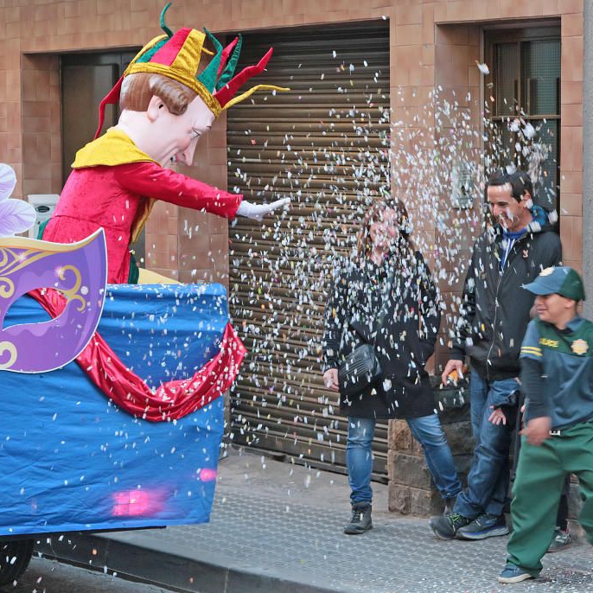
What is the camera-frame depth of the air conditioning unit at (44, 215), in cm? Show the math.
Edge pixels: (38, 194), (38, 238)
Physical span across the line of sight ≈ 35.4 cm
Span in the image = 238 - 194 = 44 px
Focal length ≈ 2210 px
Depth = focal length × physical span / span in the image = 2210 × 35.4 / 44 = 1778.0 cm
